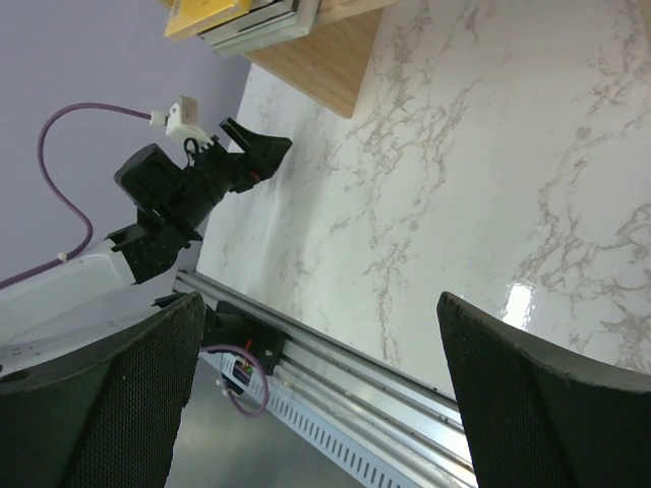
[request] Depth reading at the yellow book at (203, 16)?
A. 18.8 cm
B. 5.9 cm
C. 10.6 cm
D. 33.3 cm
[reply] D.
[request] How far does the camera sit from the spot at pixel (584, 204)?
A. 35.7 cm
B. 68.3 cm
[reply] A.
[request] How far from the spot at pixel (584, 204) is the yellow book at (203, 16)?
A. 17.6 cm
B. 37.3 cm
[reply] B.
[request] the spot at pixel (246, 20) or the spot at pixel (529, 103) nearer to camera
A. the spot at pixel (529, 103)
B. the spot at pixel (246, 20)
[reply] B.
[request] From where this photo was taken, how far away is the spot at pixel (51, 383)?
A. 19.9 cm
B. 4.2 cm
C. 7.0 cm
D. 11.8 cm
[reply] C.
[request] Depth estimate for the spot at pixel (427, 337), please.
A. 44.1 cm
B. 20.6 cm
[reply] A.
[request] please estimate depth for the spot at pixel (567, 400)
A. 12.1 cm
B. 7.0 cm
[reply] B.
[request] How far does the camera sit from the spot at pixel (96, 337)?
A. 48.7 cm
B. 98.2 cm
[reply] A.
